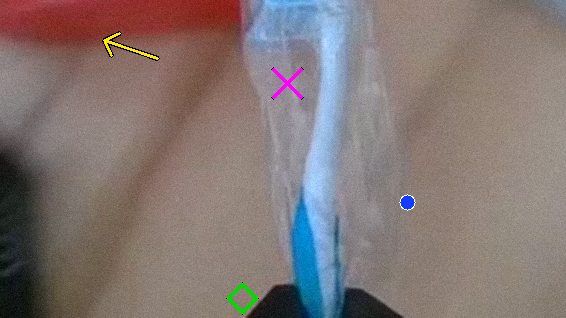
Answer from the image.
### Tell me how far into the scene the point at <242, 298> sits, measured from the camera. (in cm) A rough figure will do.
About 22 cm from the camera.

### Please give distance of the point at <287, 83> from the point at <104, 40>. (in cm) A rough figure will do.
Around 16 cm.

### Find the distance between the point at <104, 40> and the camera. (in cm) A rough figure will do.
Depth: 26 cm.

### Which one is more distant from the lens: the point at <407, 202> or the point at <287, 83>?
the point at <407, 202>

